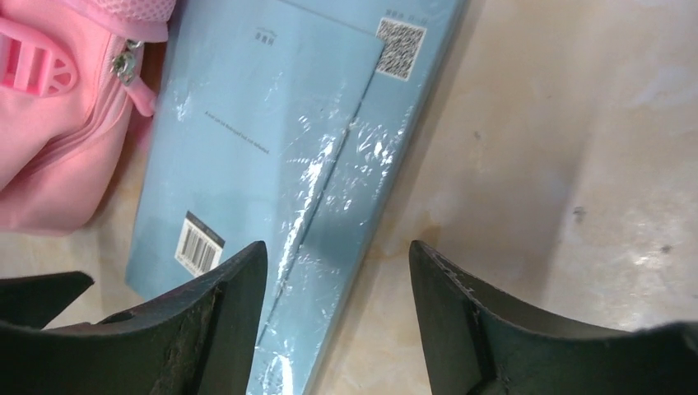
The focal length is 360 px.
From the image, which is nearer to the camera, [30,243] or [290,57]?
[290,57]

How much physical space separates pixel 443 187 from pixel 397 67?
50mm

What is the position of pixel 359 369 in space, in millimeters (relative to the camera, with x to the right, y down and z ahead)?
(5, 83, 174)

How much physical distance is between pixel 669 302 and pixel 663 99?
6.4 cm

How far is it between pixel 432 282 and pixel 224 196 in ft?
0.377

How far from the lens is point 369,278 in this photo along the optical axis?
16.5 centimetres

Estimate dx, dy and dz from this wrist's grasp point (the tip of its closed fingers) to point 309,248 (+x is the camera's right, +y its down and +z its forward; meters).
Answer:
(-0.014, 0.001, 0.013)

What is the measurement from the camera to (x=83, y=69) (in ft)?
0.591

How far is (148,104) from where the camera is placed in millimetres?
195

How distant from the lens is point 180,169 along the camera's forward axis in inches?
7.63

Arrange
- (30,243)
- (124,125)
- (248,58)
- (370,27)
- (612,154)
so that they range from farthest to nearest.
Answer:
(30,243), (124,125), (248,58), (370,27), (612,154)

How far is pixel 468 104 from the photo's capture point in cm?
13.5

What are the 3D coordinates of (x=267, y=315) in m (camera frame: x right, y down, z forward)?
(-0.040, 0.057, 0.174)

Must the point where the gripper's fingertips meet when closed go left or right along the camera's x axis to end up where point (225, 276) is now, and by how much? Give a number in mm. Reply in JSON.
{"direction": "left", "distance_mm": 32}

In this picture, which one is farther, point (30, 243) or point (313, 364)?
point (30, 243)

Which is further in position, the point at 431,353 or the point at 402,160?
the point at 402,160

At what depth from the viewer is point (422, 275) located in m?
0.129

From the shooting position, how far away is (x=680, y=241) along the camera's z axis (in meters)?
0.109

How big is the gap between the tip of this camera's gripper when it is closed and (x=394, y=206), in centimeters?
3.0

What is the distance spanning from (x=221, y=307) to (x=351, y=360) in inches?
4.09

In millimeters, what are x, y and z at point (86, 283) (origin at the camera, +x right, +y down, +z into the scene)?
(-189, 60, 253)

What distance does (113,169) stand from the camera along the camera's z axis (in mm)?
226

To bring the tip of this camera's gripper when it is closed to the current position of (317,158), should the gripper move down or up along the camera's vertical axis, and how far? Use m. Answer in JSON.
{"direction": "up", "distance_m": 0.038}

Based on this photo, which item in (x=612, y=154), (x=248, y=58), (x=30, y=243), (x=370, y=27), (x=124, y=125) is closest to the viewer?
(x=612, y=154)

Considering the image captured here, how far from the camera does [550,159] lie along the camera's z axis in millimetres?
123

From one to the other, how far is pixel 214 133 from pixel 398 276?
11.4 cm

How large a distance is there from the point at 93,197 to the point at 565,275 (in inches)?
10.90
